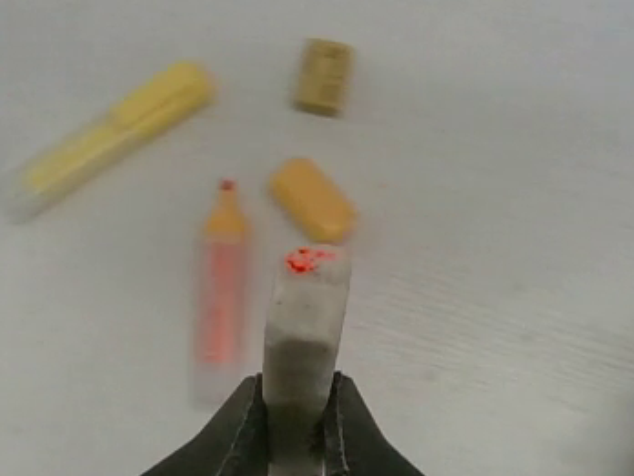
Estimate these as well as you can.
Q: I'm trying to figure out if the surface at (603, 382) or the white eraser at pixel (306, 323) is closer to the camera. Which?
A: The white eraser at pixel (306, 323).
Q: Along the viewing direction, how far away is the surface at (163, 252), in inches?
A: 13.7 inches.
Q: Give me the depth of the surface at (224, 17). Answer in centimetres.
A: 37.3 centimetres.
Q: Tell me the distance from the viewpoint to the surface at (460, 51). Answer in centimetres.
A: 35.4 centimetres.
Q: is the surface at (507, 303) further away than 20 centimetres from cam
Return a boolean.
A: True
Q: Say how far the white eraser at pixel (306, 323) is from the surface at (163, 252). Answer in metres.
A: 0.248 metres.
